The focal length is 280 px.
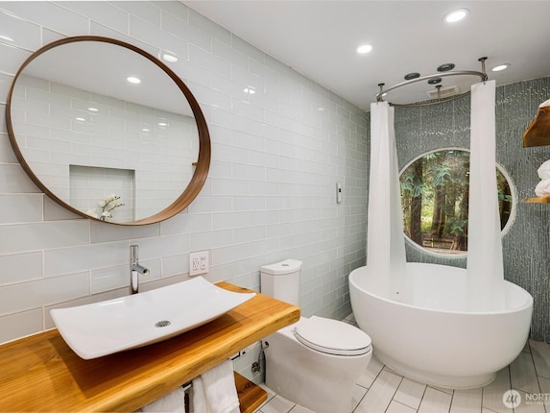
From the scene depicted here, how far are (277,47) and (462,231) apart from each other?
273 centimetres

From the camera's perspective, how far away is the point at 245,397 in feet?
5.06

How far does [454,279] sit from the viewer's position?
2.89 meters

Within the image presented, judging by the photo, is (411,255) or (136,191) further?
(411,255)

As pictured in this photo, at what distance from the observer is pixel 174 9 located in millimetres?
1609

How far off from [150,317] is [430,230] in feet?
10.3

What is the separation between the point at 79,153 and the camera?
128cm

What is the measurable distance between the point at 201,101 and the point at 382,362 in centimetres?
248

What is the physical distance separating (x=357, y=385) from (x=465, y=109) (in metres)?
2.92

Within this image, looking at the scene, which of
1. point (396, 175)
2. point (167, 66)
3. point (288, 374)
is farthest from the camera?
point (396, 175)

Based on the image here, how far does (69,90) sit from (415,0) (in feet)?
6.15

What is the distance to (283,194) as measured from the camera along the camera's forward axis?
232cm

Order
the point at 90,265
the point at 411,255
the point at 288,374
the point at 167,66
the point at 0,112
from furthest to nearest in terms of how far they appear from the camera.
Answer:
the point at 411,255
the point at 288,374
the point at 167,66
the point at 90,265
the point at 0,112

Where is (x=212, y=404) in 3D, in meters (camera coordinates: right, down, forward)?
(-0.24, 0.76, 1.08)

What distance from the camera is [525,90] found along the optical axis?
2.62m

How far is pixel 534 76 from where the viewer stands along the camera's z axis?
2517 millimetres

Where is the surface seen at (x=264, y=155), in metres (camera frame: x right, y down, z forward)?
(-0.08, -0.39, 2.14)

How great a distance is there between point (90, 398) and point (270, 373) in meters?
1.52

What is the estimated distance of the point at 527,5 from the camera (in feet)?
5.28

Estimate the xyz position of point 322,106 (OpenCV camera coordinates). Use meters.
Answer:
(0.47, -1.00, 2.78)

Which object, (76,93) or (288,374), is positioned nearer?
(76,93)

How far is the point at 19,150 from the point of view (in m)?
1.10

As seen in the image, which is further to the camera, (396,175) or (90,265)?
(396,175)
